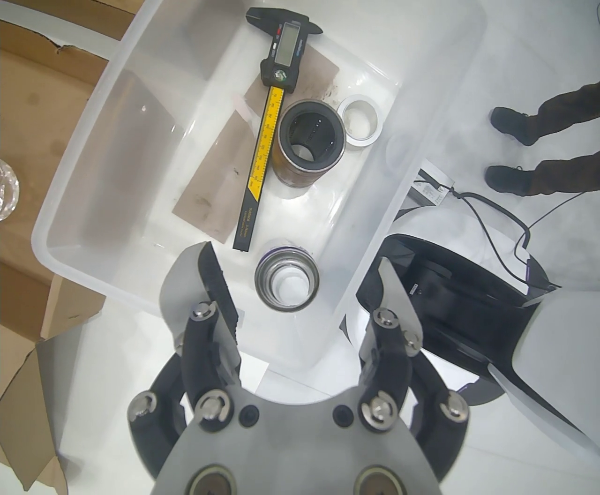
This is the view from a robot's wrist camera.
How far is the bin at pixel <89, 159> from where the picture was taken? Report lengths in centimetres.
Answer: The bin at pixel <89, 159> sits about 13.1 cm away.
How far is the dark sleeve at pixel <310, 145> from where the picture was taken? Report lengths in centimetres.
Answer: The dark sleeve at pixel <310, 145> sits about 21.5 cm away.
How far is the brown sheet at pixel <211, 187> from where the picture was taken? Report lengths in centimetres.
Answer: The brown sheet at pixel <211, 187> sits about 22.1 cm away.
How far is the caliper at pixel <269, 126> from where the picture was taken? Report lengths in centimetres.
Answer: The caliper at pixel <269, 126> sits about 21.3 cm away.
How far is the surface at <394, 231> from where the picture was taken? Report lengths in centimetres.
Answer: The surface at <394, 231> sits about 71.8 cm away.
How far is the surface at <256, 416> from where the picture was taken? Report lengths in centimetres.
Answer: The surface at <256, 416> sits about 6.1 cm away.
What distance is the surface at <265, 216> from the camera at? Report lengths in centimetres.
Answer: Looks like 23.1 cm.
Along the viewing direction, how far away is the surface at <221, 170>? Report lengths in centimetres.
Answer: Around 22.0 cm.
